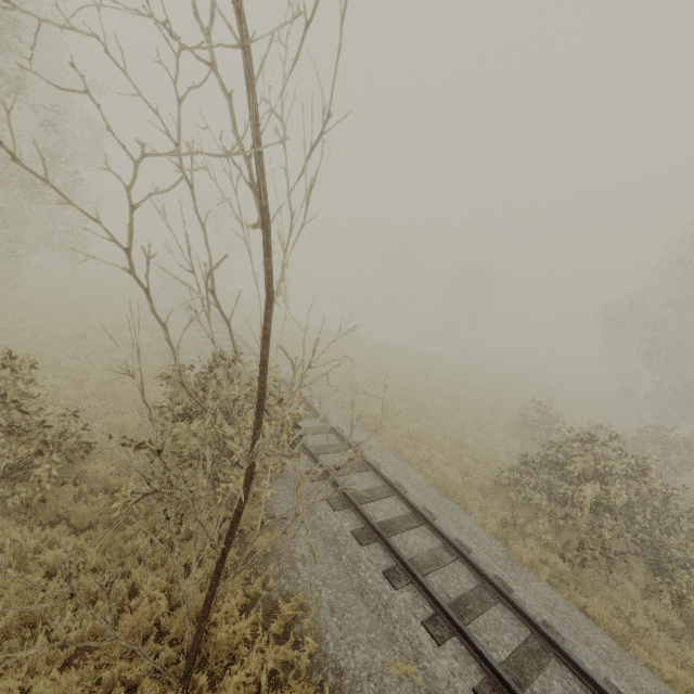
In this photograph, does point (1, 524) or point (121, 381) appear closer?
point (1, 524)

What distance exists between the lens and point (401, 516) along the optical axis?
327 inches

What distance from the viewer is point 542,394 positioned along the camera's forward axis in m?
30.4

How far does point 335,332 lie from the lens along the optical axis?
29.4 m

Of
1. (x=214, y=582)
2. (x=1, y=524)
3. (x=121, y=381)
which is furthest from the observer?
(x=121, y=381)

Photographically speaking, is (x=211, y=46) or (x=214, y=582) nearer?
(x=211, y=46)

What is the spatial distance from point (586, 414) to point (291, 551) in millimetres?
27526

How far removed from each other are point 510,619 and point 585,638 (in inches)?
67.6

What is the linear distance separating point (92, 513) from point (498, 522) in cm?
986

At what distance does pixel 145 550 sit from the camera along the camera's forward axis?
6.10 meters

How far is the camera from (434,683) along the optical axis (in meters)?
5.11

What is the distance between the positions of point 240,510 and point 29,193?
40.2 ft

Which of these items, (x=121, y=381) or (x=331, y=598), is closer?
(x=331, y=598)

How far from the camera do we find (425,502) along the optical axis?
30.5ft

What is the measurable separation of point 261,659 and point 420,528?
14.8 feet

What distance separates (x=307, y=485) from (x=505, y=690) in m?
5.03

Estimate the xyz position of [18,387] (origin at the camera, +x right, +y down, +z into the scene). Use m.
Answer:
(-5.93, 0.74, 6.28)

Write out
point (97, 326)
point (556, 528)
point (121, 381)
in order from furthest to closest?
point (97, 326), point (121, 381), point (556, 528)

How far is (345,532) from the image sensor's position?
24.1 feet

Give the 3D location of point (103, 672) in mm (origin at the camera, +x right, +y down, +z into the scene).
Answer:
(-2941, 3936, 4191)

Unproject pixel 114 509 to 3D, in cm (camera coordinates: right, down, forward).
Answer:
(-441, 307, 658)
